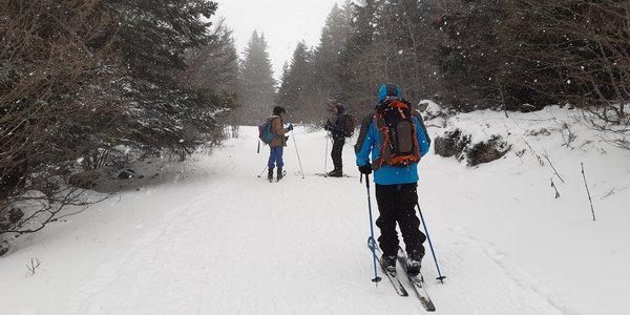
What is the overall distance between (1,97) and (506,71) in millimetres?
10779

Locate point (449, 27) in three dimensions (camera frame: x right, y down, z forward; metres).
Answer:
(4.70, -4.51, 12.91)

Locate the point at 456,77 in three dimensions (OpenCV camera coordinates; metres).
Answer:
(4.98, -2.83, 13.09)

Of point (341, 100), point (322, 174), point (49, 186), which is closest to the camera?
point (49, 186)

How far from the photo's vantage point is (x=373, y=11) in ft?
95.0

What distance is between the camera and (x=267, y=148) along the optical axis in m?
22.6

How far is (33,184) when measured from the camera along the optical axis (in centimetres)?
599

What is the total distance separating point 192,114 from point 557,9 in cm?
916

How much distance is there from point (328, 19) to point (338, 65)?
23672 millimetres

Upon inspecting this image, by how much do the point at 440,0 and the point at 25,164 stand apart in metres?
23.0

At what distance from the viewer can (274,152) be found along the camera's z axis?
11.0 meters

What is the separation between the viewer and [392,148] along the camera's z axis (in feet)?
13.3

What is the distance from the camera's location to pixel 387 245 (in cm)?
438

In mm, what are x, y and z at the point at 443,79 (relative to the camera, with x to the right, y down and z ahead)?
(5067, -3081, 14609)

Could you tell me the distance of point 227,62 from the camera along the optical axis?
55.2ft

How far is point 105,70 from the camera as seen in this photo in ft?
23.7

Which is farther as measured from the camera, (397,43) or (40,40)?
(397,43)

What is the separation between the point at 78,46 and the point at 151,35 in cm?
368

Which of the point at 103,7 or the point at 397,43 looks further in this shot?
the point at 397,43

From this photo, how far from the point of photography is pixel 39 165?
6.12 metres

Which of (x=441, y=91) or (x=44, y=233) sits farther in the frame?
(x=441, y=91)

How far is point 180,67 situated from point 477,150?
8.64 meters

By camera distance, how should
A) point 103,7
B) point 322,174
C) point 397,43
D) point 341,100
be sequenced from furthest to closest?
point 341,100 > point 397,43 > point 322,174 > point 103,7
